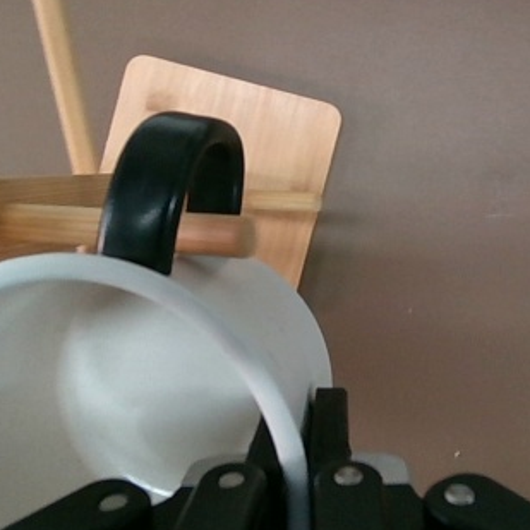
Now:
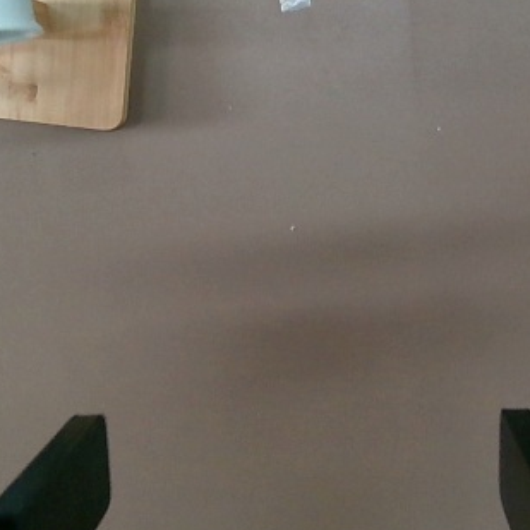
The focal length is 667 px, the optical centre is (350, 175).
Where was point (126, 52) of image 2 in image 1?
[309, 235]
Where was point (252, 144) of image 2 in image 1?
[429, 355]
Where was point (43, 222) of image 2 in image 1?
hidden
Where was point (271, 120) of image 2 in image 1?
[454, 331]
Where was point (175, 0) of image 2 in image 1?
[371, 185]
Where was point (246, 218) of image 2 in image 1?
[407, 435]
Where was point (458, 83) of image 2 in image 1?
out of view
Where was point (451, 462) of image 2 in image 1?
out of view
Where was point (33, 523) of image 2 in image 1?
on the gripper
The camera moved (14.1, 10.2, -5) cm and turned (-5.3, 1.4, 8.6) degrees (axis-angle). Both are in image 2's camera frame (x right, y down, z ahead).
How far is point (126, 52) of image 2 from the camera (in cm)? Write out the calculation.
Same point in image 1: (309, 235)
Lens distortion: small
Without the rotation = (309, 235) rotated by (5.3, -1.4, -8.6) degrees = (298, 180)
Parallax in x = 298 - 126 = 172 px
Pixels from centre = 298 - 350 = -52 px
Depth = (focal length * move right - pixels from centre * move ahead) / parallax = (667 * 14.1 - (-52) * (-5)) / 172 = (9404.7 - 260) / 172 = 9144.7 / 172 = 53.2 cm
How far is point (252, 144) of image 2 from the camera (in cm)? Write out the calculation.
Same point in image 1: (429, 355)
Lens distortion: small
Without the rotation = (429, 355) rotated by (5.3, -1.4, -8.6) degrees = (432, 278)
Parallax in x = 432 - 252 = 180 px
Pixels from centre = 432 - 350 = 82 px
Depth = (focal length * move right - pixels from centre * move ahead) / parallax = (667 * 14.1 - 82 * (-5)) / 180 = (9404.7 - (-410)) / 180 = 9814.7 / 180 = 54.5 cm
